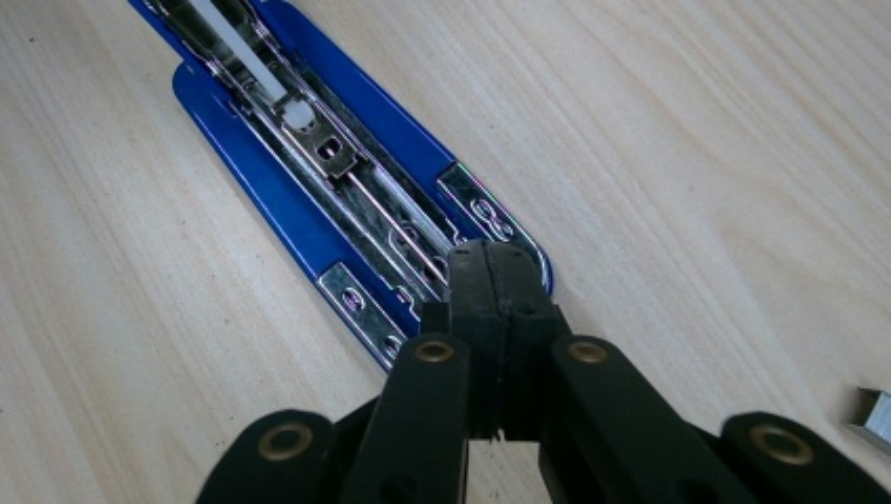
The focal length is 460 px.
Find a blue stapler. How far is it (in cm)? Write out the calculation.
Pixel: (368, 200)
Edges: (261, 211), (394, 101)
Apparent size = sqrt((394 - 261)**2 + (211 - 101)**2) = 173 px
True size ~ 5.2 cm
Distance = focal length * true size / apparent size = 460 * 5.2 / 173 = 13.8 cm
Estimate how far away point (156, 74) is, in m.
0.154
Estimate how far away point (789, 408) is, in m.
0.135
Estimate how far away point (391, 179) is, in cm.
13.2
